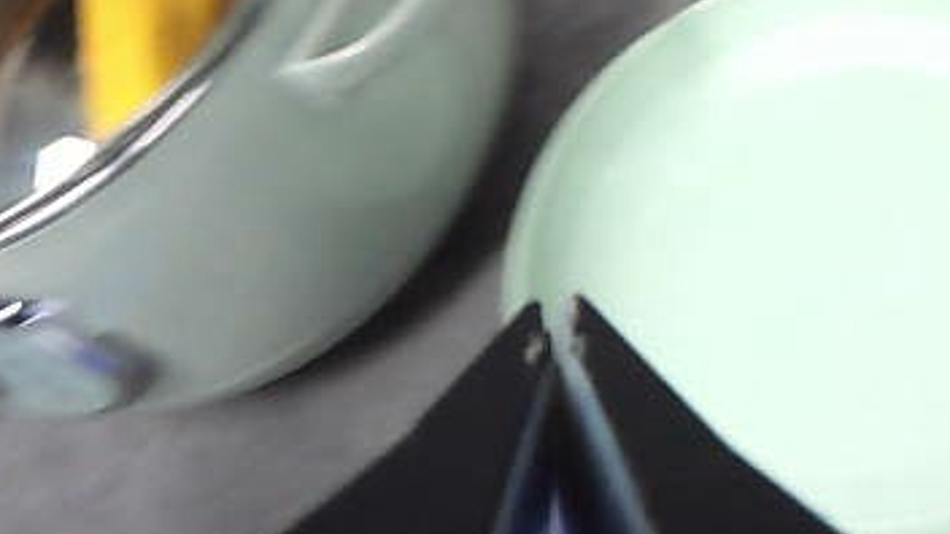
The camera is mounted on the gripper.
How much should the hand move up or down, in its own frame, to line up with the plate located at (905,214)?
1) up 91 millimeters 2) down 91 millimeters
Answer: 2) down 91 millimeters
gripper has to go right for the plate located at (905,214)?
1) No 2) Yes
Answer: 2) Yes
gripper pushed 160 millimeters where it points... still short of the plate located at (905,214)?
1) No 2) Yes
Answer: 2) Yes
